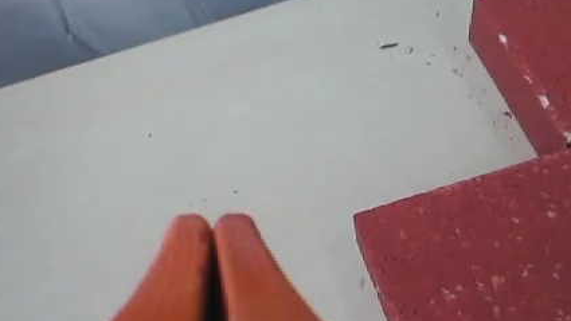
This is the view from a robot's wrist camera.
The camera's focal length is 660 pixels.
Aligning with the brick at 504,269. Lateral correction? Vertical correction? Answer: 154 millimeters right, then 138 millimeters down
